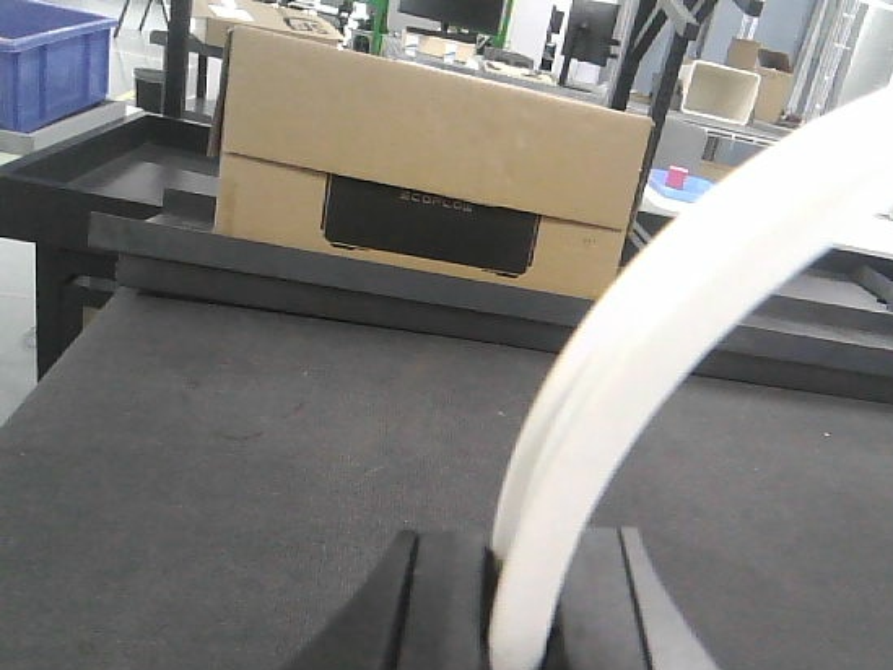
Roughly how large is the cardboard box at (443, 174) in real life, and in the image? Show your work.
Real span ≈ 45.3 cm
Edges: (222, 128), (629, 214)
Span in pixels = sqrt((629 - 222)^2 + (214 - 128)^2) = 416 px
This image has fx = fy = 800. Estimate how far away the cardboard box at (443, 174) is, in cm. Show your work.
Distance from the camera = focal length * real span / span in pixels = 800 * 45.3 / 416 = 87.1 cm
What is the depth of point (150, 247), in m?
0.85
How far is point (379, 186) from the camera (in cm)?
88.3
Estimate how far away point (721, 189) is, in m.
0.09
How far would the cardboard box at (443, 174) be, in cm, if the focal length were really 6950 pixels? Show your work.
Distance from the camera = focal length * real span / span in pixels = 6950 * 45.3 / 416 = 756.8 cm
